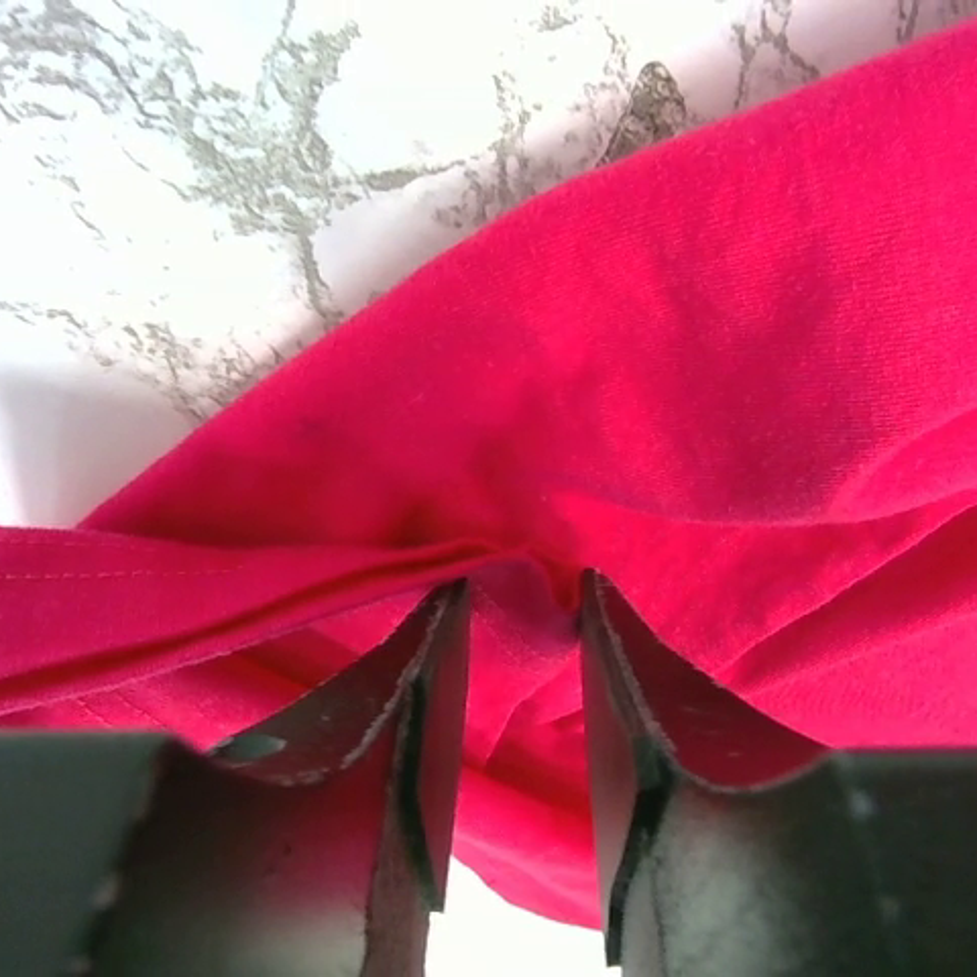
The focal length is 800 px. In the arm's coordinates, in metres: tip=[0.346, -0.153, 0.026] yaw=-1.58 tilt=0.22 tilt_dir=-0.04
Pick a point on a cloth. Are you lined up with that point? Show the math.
Cloth: pixel (837, 397)
Going straight down, the gripper lands at: (521, 591)
Offset right in the image ≈ 0.043 m
Offset up in the image ≈ 0.050 m
Image right, in the arm's axes = (cos(yaw), sin(yaw)) = (cos(-1.58), sin(-1.58)) = (-0.009, -1.000)
Image up, in the arm's axes = (-sin(yaw), cos(yaw)) = (1.000, -0.009)
Move = offset right × image right + offset up × image up = 0.043 × (-0.009, -1.000) + 0.050 × (1.000, -0.009) = (0.050, -0.043) m
Goal = tip + move = (0.346, -0.153) + (0.050, -0.043) = (0.396, -0.196) m
Length of the move = √(0.050² + (-0.043)²) = 0.066 m
Lined up (within 0.02 m)? 0.066 ≥ 0.02, so no
